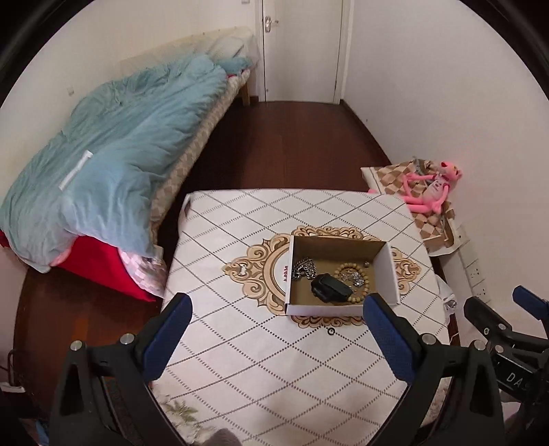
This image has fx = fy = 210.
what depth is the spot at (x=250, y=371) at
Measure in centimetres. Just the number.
28.3
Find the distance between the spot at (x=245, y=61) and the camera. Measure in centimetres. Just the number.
142.0
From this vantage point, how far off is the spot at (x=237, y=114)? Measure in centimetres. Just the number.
184.1
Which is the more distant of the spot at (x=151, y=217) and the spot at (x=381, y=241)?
spot at (x=151, y=217)
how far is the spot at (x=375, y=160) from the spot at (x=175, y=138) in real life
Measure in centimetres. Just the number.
136.1
